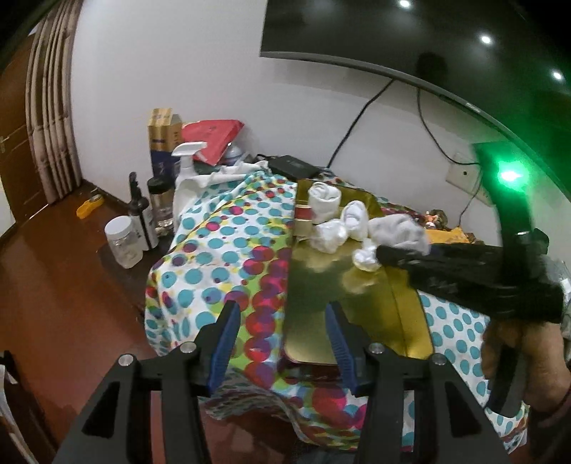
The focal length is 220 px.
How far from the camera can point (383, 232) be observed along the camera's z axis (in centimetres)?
19.6

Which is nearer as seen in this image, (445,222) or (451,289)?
(451,289)

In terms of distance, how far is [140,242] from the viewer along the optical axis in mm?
446

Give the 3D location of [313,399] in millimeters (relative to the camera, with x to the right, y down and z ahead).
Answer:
(30, 147, 172)

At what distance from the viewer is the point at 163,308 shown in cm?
25.3

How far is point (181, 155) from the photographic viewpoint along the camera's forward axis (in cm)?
44.0

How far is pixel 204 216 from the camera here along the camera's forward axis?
0.385m

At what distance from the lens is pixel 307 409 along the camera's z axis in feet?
0.554

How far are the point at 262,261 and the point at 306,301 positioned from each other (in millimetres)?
87

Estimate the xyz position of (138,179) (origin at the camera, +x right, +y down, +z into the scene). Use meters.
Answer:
(-0.817, -0.382, 1.014)

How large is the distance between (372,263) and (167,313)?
28.2cm

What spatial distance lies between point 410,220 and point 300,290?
0.152 metres

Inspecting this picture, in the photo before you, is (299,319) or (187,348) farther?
(299,319)

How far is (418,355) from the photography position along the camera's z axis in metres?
0.178

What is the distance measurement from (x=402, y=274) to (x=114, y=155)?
1606mm

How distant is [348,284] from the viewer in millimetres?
284

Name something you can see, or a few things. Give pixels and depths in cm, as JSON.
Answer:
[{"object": "red-lidded box", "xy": [304, 213], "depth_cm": 33.0}, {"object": "gold tray", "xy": [314, 314], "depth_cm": 24.3}]

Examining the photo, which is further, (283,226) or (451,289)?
(283,226)
